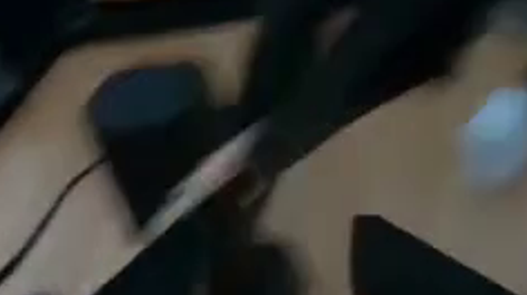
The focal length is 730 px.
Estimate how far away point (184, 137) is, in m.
0.314
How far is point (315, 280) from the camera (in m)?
0.414
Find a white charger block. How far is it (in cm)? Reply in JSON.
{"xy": [501, 135], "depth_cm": 42.3}
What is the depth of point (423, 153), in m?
0.483
